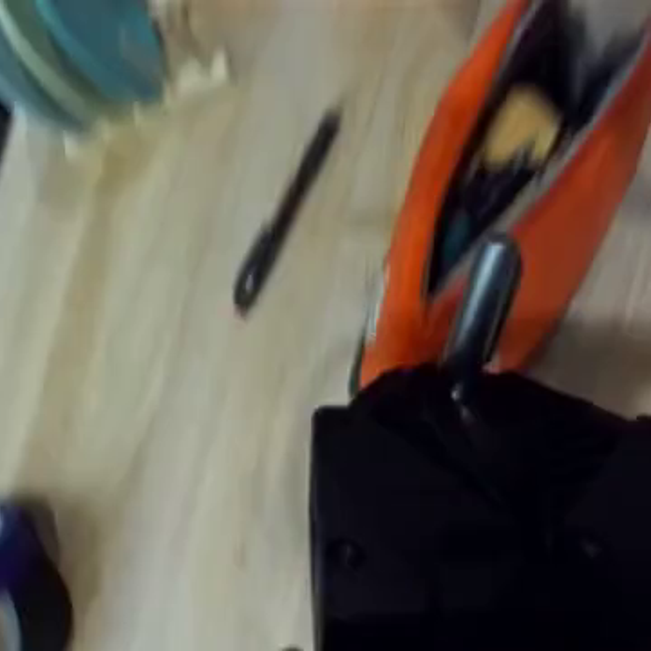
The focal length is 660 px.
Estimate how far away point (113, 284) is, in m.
0.444
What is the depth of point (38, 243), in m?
0.466
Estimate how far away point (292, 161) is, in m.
0.413
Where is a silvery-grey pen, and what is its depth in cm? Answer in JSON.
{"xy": [481, 311], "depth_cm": 18.1}
